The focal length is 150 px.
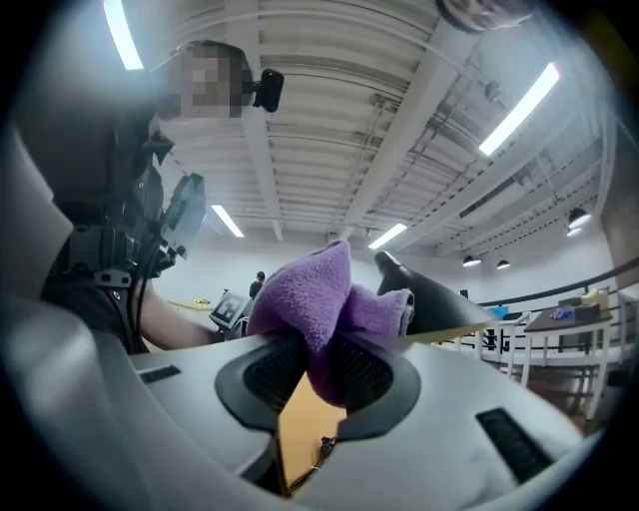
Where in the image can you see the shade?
[430, 300]

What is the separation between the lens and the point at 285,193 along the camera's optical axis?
261.9 cm

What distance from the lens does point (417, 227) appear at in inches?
126.23

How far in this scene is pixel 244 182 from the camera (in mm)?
2303

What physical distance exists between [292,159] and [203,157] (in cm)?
141.6

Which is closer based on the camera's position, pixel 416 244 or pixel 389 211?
pixel 389 211

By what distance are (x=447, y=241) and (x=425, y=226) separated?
178.0 centimetres

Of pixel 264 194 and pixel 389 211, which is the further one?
pixel 389 211

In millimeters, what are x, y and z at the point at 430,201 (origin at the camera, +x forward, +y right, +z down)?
(2427, 2119, -1018)

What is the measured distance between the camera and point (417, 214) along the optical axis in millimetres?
2877

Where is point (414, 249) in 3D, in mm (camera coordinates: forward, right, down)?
(4249, 2938, -144)

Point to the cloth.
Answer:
[319,300]

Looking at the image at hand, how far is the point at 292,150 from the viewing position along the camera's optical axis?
177.0 centimetres

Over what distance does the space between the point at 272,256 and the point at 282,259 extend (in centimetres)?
27.2

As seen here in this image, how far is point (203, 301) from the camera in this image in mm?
2352

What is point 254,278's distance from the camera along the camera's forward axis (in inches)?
138.15

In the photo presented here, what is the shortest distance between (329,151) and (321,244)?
253.6 cm

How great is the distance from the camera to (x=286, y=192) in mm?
2590

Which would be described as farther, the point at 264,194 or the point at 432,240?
the point at 432,240
